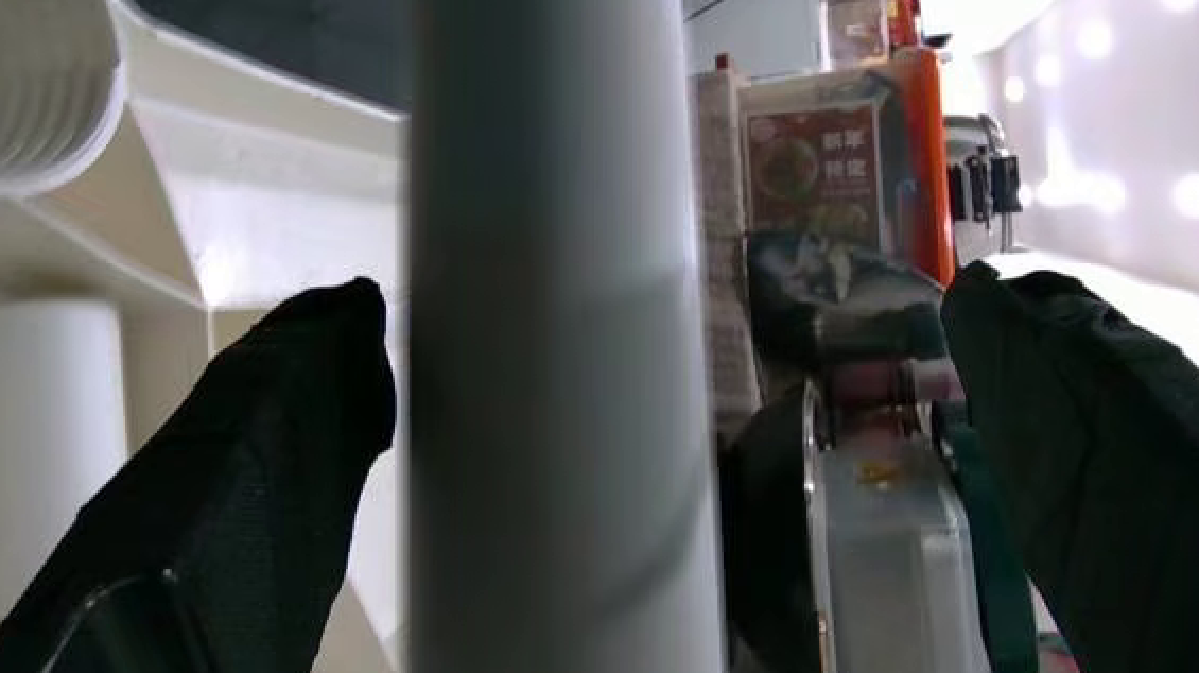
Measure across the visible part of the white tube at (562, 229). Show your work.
Real size ≈ 2.9 cm
Opposite edges: (412, 229), (692, 229)
Size in pixels = 692 - 412 = 280 px
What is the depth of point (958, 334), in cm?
9.8
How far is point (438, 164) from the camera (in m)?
0.089
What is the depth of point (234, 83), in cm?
22.7
